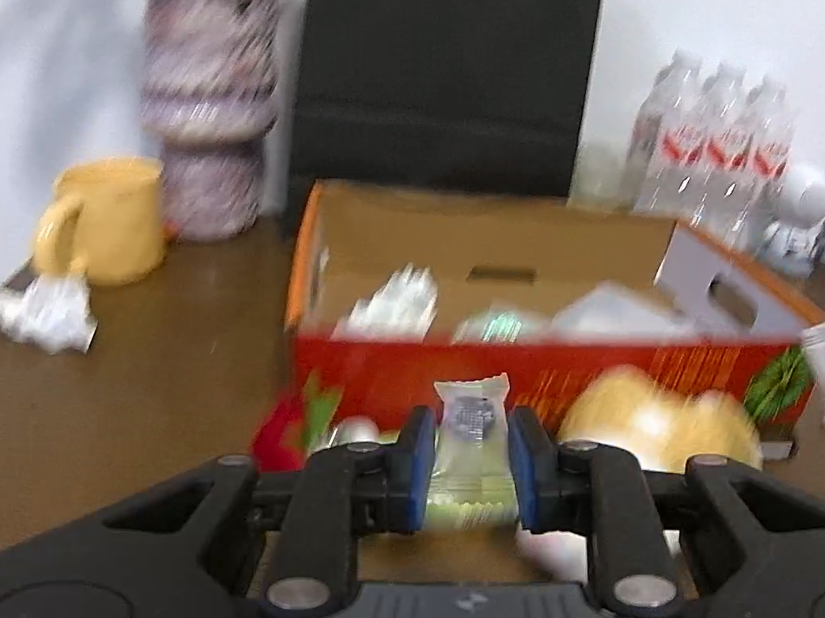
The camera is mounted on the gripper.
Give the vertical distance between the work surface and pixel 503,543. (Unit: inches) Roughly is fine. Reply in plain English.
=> Pixel 503,543 is 0 in above the work surface.
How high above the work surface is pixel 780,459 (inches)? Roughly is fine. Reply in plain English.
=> Measured up from the work surface, pixel 780,459 is at 0 in.
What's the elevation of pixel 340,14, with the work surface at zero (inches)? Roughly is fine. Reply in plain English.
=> Relative to the work surface, the height of pixel 340,14 is 8 in.
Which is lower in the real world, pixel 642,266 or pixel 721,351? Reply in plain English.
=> Of pixel 642,266 and pixel 721,351, pixel 642,266 is lower.
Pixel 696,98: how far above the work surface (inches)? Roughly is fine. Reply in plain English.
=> Pixel 696,98 is 7 in above the work surface.
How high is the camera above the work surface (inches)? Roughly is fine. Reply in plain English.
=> The lens's height over the work surface is 8 in.
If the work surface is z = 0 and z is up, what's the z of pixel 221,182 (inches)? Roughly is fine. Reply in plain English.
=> Relative to the work surface, the height of pixel 221,182 is 2 in.
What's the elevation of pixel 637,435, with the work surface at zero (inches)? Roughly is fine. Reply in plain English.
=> Pixel 637,435 is 2 in above the work surface.
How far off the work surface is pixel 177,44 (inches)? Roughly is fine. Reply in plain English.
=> Measured up from the work surface, pixel 177,44 is at 7 in.
